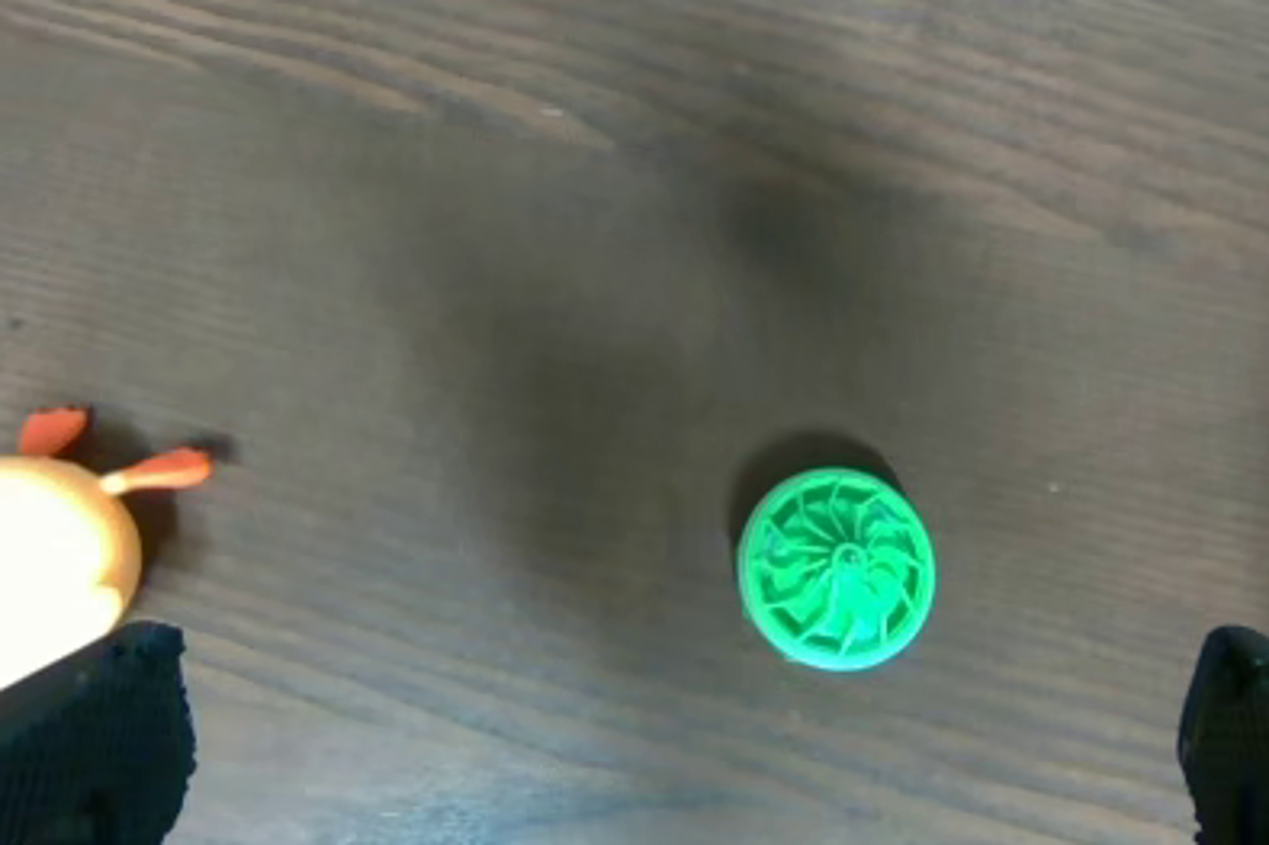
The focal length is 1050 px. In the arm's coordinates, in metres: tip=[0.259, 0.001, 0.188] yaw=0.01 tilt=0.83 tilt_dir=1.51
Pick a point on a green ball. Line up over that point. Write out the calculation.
Green ball: pixel (833, 554)
Where the gripper would land: (609, 703)
Gap right in the image ≈ 0.056 m
Gap up in the image ≈ 0.036 m
Image right, in the arm's axes = (cos(yaw), sin(yaw)) = (cos(0.01), sin(0.01)) = (1.000, 0.010)
Image up, in the arm's axes = (-sin(yaw), cos(yaw)) = (-0.010, 1.000)
Move = gap right × image right + gap up × image up = 0.056 × (1.000, 0.010) + 0.036 × (-0.010, 1.000) = (0.056, 0.037) m
New position = tip + move = (0.259, 0.001) + (0.056, 0.037) = (0.315, 0.038) m
Distance to move = √(0.056² + 0.037²) = 0.067 m
Already lined up (within 0.02 m)? 0.067 ≥ 0.02, so no
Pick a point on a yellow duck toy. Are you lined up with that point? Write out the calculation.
Yellow duck toy: pixel (17, 515)
Where the gripper would land: (609, 703)
Gap right in the image ≈ -0.147 m
Gap up in the image ≈ 0.041 m
Image right, in the arm's axes = (cos(yaw), sin(yaw)) = (cos(0.01), sin(0.01)) = (1.000, 0.010)
Image up, in the arm's axes = (-sin(yaw), cos(yaw)) = (-0.010, 1.000)
Move = gap right × image right + gap up × image up = -0.147 × (1.000, 0.010) + 0.041 × (-0.010, 1.000) = (-0.147, 0.040) m
New position = tip + move = (0.259, 0.001) + (-0.147, 0.040) = (0.112, 0.041) m
Distance to move = √((-0.147)² + 0.040²) = 0.152 m
Lined up (within 0.02 m)? 0.152 ≥ 0.02, so no
